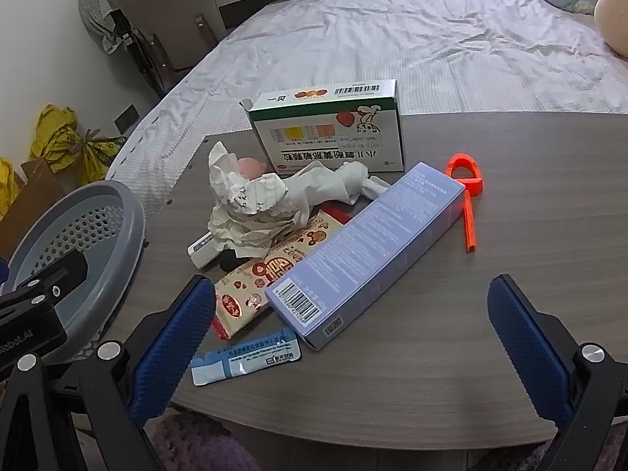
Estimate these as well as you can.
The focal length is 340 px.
Query: Considering only the image's vertical axis, to reach the small blue sachet, which way does the crumpled paper at pixel (254, 206) need to move?
Result: down
Query: Is the long blue box at pixel (370, 250) over 0.088 meters wide? Answer yes or no.
Result: no
Query: which direction does the orange plastic strip need to be dragged to reach the crumpled paper at pixel (254, 206), right or left?
Result: left
Query: To get to the orange plastic strip, what vertical direction in the photo does the small blue sachet need to move in?
Result: up
